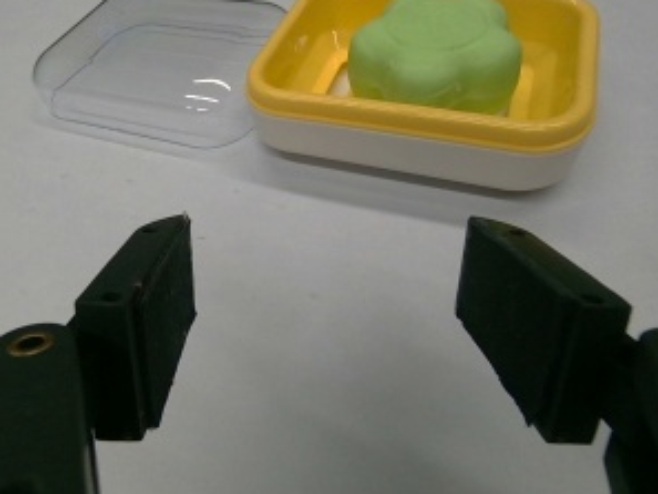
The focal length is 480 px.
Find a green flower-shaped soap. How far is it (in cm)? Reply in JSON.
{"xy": [433, 56], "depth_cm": 17.0}
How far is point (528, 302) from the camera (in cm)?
7.9
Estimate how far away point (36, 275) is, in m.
0.197
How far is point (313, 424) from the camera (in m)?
0.145
